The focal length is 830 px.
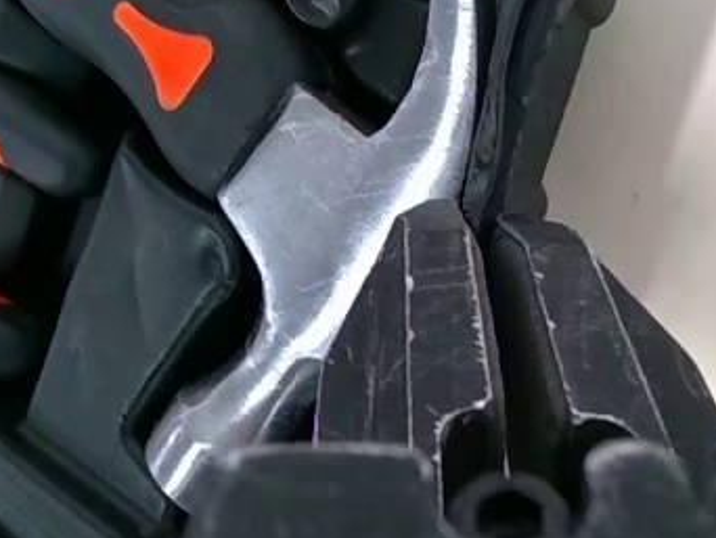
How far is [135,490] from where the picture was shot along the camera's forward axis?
135mm

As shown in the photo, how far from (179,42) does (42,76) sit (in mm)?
45

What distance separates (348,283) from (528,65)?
0.037m

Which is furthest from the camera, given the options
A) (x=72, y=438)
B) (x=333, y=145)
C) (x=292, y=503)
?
(x=72, y=438)

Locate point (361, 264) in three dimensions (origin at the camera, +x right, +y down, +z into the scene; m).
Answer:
(0.001, -0.001, 0.111)

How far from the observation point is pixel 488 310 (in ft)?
0.242

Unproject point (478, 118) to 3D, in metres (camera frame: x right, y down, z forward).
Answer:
(0.016, -0.020, 0.106)

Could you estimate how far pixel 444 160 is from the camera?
0.106 meters

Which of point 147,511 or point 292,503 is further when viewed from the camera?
point 147,511

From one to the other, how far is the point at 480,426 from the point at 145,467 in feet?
0.275

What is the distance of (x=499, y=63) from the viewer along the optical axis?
10.3cm

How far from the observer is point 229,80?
124 mm

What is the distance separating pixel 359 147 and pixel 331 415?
0.177 ft

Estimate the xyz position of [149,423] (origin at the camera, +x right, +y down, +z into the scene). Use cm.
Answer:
(-3.5, 2.6, 14.6)

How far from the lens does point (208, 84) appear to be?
12.6 cm

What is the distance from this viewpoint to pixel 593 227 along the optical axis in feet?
0.454

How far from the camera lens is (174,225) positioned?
0.443ft

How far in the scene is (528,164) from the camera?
11.0 cm

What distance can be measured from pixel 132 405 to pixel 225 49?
0.063 metres

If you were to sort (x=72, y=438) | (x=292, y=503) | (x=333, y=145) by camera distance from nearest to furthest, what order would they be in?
(x=292, y=503), (x=333, y=145), (x=72, y=438)

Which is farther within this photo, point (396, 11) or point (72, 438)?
point (72, 438)

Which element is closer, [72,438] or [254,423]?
[254,423]

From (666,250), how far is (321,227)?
0.058m
